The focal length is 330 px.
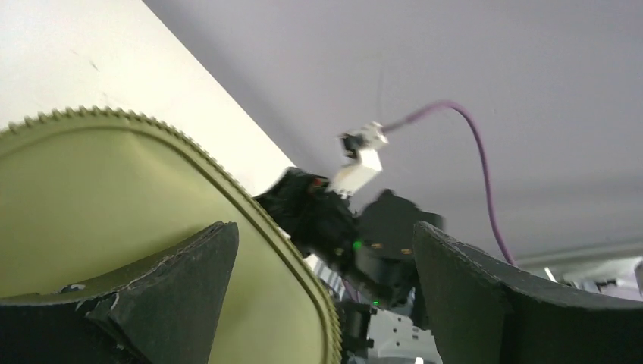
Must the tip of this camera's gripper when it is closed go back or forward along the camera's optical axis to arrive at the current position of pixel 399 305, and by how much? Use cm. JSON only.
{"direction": "forward", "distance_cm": 15.3}

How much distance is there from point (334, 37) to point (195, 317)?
21.44 inches

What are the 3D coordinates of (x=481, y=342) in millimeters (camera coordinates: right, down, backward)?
(39, 37, -85)

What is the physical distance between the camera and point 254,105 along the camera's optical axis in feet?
2.300

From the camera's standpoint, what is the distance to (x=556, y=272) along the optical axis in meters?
0.652

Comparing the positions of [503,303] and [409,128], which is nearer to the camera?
[503,303]

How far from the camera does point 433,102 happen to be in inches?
22.36

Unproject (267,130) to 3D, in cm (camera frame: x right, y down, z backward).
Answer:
(-13.2, -14.7, -73.4)

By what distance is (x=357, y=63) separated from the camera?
1.862ft

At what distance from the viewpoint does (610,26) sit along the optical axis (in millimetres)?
418

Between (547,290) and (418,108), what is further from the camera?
(418,108)

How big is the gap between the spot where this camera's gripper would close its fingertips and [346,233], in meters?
0.178

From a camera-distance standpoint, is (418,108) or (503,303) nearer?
(503,303)

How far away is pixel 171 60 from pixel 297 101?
9.39 inches

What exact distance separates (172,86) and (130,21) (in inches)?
5.05

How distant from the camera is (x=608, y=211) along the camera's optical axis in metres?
0.584

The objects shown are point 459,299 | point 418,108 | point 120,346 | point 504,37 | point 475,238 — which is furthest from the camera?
point 475,238

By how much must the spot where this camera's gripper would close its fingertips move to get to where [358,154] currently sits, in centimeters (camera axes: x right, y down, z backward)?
(3.3, -5.9, -17.8)

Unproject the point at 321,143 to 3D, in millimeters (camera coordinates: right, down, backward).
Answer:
(-12, -112, -710)

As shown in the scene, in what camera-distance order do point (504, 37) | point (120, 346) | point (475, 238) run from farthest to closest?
point (475, 238)
point (504, 37)
point (120, 346)

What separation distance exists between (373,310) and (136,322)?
1.567ft

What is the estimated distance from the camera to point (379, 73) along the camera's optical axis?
567 millimetres

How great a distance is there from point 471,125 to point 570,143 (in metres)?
0.154

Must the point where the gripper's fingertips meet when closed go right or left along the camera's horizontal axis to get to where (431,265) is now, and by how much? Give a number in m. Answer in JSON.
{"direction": "right", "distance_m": 0.040}

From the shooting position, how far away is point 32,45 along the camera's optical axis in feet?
1.440

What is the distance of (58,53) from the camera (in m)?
0.457

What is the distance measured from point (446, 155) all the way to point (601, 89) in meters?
0.242
